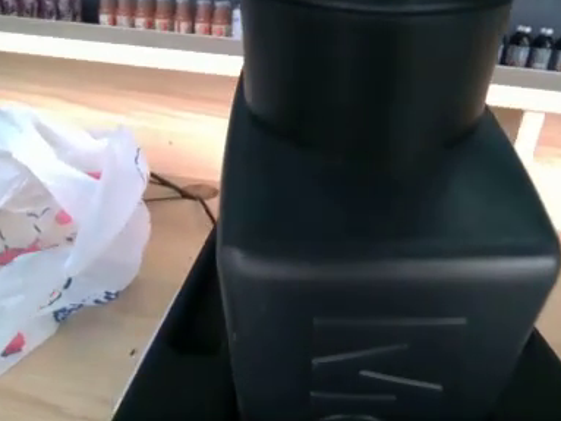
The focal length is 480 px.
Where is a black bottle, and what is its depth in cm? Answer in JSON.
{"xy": [388, 242], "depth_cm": 5.1}
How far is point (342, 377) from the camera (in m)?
0.061
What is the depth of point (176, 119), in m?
0.573
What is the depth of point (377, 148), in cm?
5.9
